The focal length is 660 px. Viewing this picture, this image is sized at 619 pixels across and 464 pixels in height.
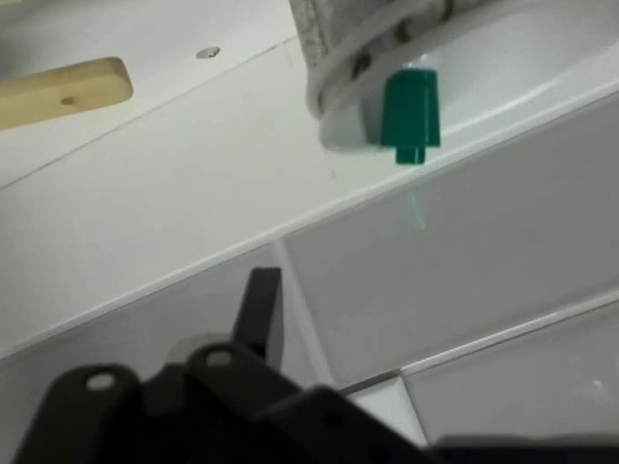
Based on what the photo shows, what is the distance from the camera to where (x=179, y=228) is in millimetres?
415

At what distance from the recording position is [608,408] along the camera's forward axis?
1.155 feet

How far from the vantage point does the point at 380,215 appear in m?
0.38

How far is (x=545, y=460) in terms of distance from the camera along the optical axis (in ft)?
0.30

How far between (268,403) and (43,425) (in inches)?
1.30

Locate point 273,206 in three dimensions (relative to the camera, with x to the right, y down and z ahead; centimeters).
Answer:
(-2.1, -1.5, 39.8)

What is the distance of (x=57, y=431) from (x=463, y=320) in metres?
0.30

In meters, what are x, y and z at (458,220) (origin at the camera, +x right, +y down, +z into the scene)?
(0.084, -0.007, 0.371)

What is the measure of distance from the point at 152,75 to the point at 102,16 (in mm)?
72

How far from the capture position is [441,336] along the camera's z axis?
37.7cm

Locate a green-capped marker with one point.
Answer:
(412, 112)

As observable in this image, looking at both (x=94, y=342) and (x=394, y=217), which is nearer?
(x=394, y=217)

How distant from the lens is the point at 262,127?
1.306 feet

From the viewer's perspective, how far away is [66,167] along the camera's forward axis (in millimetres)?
434

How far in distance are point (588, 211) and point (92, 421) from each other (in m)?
0.31

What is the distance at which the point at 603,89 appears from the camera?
33.9 centimetres

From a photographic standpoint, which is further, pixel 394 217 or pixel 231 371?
pixel 394 217

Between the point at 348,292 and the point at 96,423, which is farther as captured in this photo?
the point at 348,292
